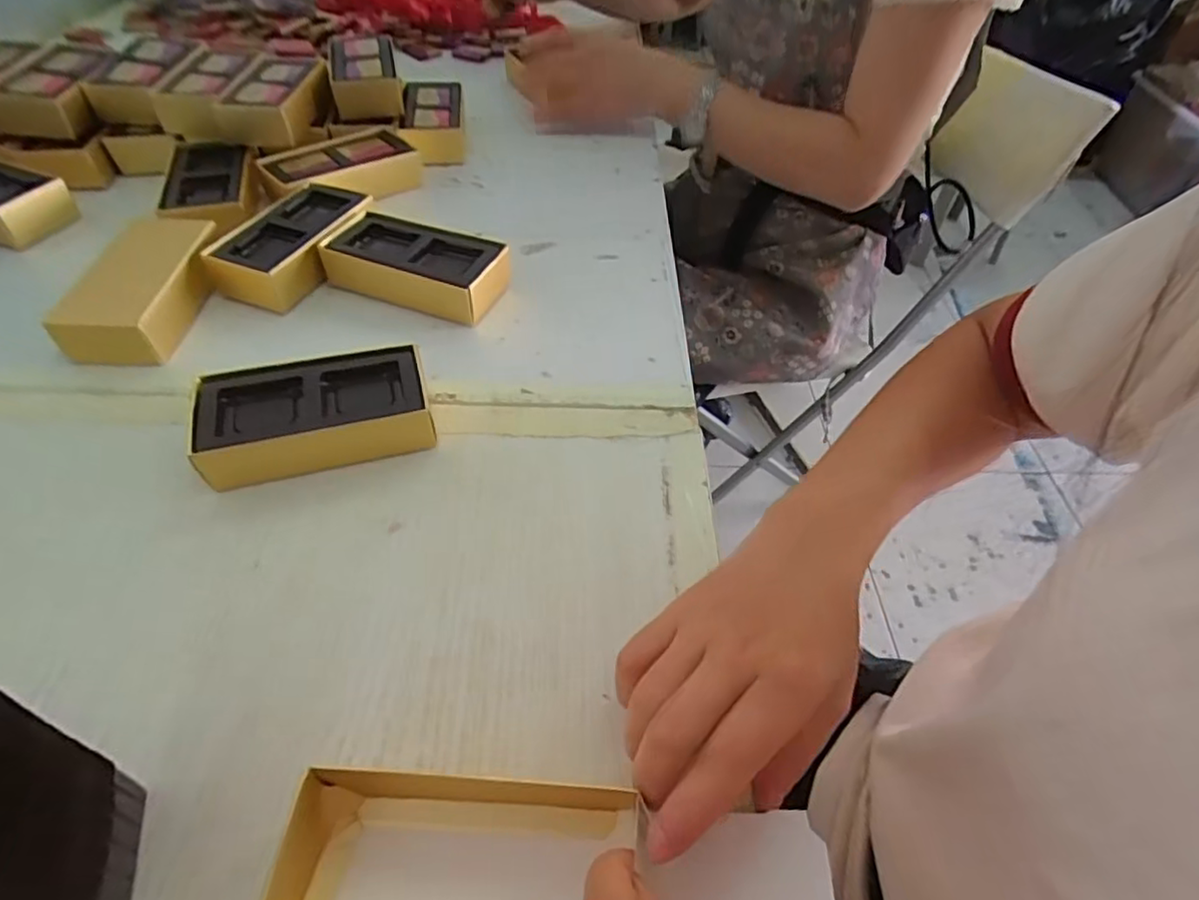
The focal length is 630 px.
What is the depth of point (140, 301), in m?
0.391
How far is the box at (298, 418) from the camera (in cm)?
33.9
